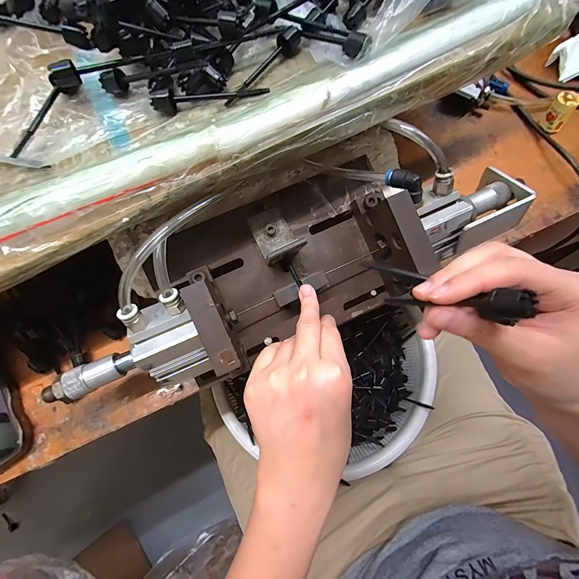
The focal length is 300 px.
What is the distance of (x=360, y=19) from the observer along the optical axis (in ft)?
0.803

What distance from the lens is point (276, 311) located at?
0.296m

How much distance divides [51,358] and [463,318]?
14.81 inches

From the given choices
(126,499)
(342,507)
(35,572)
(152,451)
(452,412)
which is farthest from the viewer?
(152,451)

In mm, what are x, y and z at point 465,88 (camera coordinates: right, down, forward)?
(228, -260, 387)

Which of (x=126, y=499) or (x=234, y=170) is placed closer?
(x=234, y=170)

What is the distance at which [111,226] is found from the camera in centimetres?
20.6

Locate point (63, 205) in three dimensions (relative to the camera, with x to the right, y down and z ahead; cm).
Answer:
(-14.6, -5.4, 19.3)

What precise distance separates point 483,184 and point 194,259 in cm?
30.0

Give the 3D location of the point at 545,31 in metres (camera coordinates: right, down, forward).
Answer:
(0.226, -0.227, 0.263)

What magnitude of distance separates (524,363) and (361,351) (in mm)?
276

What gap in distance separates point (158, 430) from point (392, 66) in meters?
1.237

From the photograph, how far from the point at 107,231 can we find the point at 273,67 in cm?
18.5

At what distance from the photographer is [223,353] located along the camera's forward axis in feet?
0.725

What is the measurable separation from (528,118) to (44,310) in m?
0.630

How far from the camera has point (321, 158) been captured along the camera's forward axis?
318mm

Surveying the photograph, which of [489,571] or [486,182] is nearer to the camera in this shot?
[489,571]

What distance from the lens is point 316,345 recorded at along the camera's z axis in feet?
0.675

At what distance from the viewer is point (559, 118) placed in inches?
14.54

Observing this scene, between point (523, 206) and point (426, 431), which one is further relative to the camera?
point (426, 431)

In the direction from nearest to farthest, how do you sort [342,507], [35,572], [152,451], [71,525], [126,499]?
[342,507] < [35,572] < [71,525] < [126,499] < [152,451]

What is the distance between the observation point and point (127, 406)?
0.299m

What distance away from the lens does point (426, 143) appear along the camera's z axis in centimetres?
24.3
